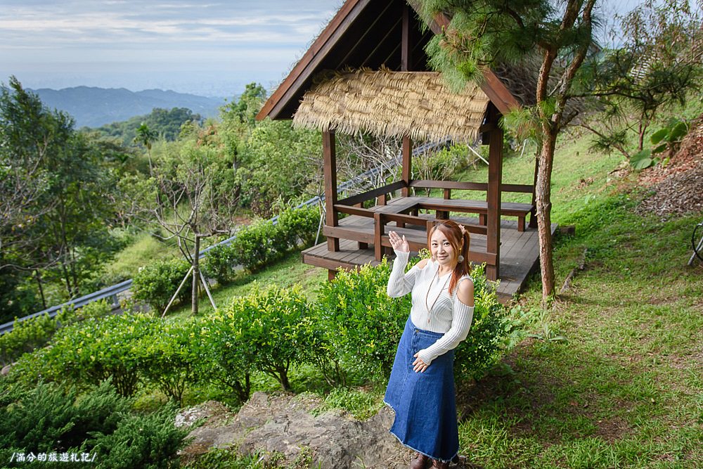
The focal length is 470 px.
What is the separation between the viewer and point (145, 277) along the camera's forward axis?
10461mm

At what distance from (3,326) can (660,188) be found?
13089 mm

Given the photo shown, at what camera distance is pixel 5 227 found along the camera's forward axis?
1307cm

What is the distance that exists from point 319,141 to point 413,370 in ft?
41.2

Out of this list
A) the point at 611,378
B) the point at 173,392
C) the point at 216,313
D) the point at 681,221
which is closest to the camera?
the point at 611,378

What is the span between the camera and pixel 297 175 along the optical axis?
14.9m

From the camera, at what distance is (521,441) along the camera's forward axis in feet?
11.0

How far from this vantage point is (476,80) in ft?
14.9

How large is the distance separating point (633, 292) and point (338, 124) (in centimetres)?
426

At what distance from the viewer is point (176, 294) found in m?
10.2

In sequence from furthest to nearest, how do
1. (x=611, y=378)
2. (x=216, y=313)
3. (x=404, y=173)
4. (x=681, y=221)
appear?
(x=404, y=173), (x=681, y=221), (x=216, y=313), (x=611, y=378)

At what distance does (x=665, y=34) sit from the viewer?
902 centimetres

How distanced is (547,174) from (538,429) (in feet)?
9.28

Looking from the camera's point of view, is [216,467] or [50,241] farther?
[50,241]

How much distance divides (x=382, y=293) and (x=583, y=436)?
1.78m

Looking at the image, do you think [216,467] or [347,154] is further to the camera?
[347,154]

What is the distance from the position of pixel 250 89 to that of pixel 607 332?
26960mm

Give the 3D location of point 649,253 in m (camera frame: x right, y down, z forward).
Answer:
(4.18, 0.27, 6.62)

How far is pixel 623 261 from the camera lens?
258 inches

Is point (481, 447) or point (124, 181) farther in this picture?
point (124, 181)

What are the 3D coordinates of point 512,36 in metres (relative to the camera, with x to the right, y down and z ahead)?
(1.48, -1.81, 4.31)

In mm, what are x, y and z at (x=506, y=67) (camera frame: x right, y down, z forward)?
(2158, -2329, 6562)

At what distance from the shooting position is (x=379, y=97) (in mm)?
6219
